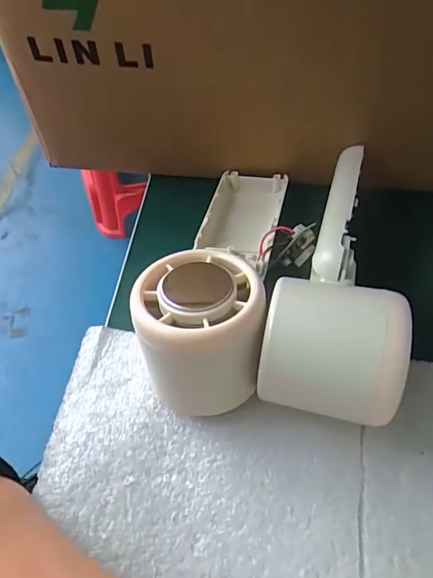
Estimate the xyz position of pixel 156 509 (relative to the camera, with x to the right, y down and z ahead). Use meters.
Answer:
(-0.025, 0.092, 0.191)

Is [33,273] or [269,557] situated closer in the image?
[269,557]

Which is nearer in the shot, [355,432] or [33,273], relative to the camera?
[355,432]

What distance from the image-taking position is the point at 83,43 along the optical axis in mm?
237

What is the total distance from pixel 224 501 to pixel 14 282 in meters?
1.104

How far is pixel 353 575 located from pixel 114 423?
0.116 metres

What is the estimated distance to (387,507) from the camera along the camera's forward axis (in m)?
0.188

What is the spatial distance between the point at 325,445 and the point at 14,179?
138.4cm

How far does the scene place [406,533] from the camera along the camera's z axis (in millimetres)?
182

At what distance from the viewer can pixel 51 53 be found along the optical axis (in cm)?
24.5

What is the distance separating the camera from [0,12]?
232 mm

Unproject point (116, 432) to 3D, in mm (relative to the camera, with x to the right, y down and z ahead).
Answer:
(-46, 65, 210)

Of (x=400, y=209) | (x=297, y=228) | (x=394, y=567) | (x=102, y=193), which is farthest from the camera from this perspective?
(x=102, y=193)

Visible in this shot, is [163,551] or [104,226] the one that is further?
[104,226]

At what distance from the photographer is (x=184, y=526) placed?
188 millimetres

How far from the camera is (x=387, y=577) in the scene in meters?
0.174

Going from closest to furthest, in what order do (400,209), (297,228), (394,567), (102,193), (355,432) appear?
1. (394,567)
2. (355,432)
3. (297,228)
4. (400,209)
5. (102,193)

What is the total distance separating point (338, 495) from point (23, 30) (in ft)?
0.881

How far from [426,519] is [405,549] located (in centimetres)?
1.6

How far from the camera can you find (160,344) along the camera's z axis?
17.8 cm

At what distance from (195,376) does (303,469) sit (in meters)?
0.064

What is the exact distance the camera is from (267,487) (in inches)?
7.62

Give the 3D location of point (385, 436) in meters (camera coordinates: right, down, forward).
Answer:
(0.075, 0.066, 0.205)
